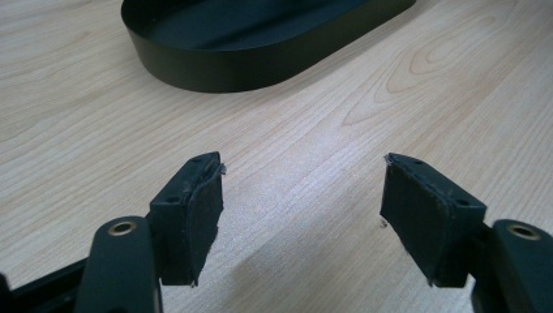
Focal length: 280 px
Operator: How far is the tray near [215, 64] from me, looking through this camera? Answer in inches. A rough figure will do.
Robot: 7 inches
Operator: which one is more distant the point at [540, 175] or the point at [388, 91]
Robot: the point at [388, 91]
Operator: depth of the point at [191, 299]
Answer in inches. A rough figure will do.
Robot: 4 inches
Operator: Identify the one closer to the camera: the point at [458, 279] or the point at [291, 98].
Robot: the point at [458, 279]
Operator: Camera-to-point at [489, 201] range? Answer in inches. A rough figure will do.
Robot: 5 inches
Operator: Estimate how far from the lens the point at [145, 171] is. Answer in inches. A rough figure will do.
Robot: 6 inches
